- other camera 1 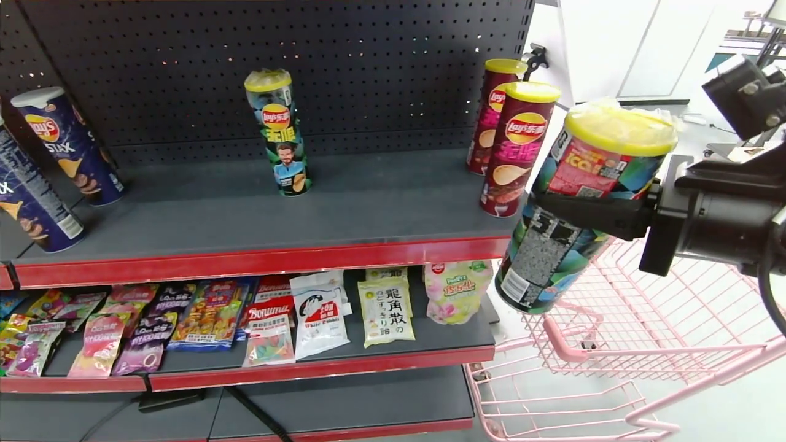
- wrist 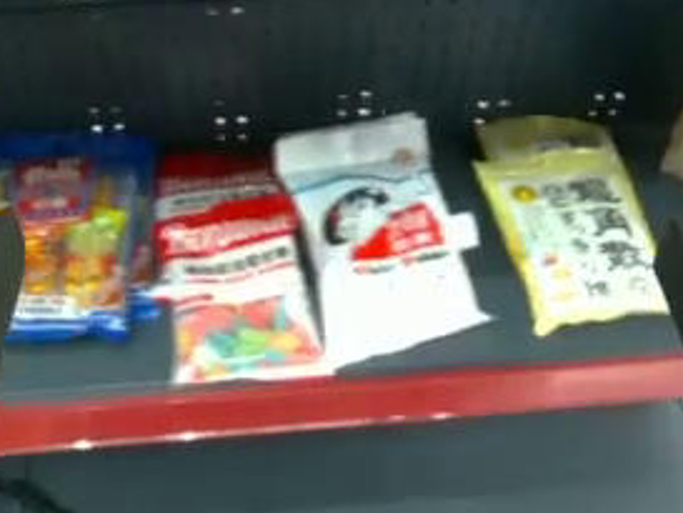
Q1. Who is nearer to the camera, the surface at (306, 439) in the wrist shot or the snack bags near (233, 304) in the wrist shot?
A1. The snack bags near (233, 304) in the wrist shot.

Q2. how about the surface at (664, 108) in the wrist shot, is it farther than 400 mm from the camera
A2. Yes.

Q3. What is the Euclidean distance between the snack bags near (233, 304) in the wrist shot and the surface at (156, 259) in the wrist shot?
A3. Around 87 mm.

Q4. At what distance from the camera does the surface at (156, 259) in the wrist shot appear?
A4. Around 694 mm.

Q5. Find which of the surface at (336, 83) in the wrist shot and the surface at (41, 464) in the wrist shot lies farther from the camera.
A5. The surface at (41, 464) in the wrist shot.

